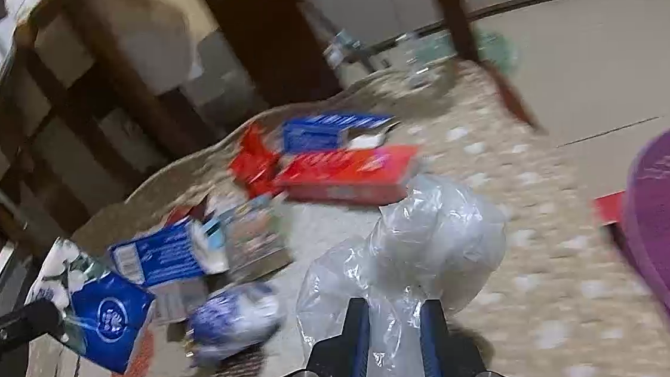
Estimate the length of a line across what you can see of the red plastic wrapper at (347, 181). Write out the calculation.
Actual size: about 4.5 cm
Opposite edges: (345, 150), (349, 202)
Size in the image = sqrt((349 - 345)^2 + (202 - 150)^2) = 52 px
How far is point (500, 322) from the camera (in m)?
0.19
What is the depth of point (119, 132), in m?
1.10
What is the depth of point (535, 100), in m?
0.97
